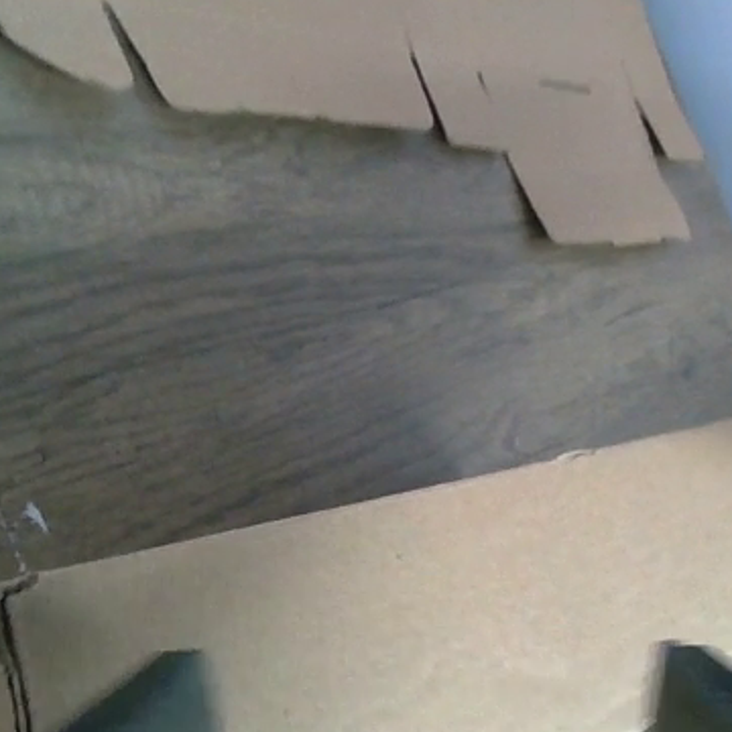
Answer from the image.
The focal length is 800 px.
The sideways correction needed to align the end effector with the lid near [381, 641] is one centimetre to the left.
In the pointing direction, the distance still to close between the jaws and the lid near [381, 641] is three centimetres.
